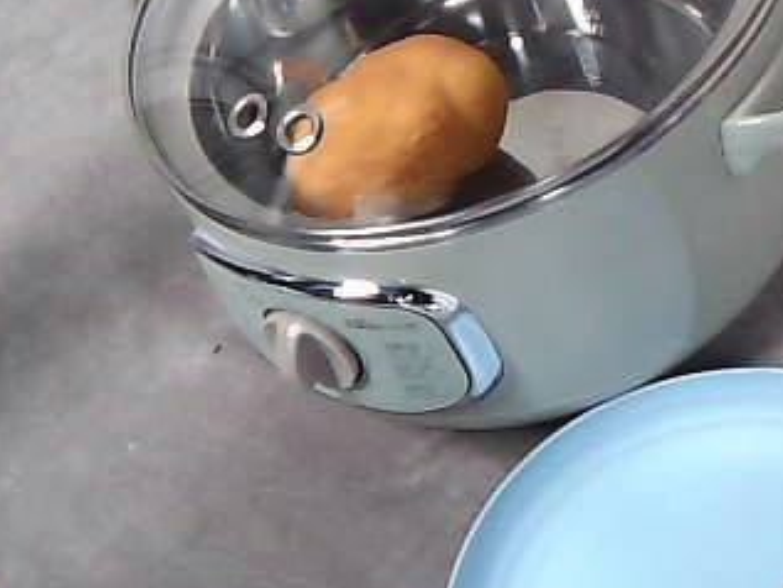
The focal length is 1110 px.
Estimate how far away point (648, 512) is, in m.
0.407
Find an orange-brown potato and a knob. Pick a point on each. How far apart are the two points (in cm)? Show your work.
Orange-brown potato: pixel (418, 109), depth ≈ 40.9 cm
Knob: pixel (312, 352), depth ≈ 38.8 cm
Gap across the image ≈ 9.8 cm
Depth gap = 40.9 − 38.8 = 2.1 cm
Total distance = √(gap across the image² + depth gap²) = √(9.8² + 2.1²) = 10.0 cm
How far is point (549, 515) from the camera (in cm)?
41.4
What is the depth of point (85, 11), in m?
0.702
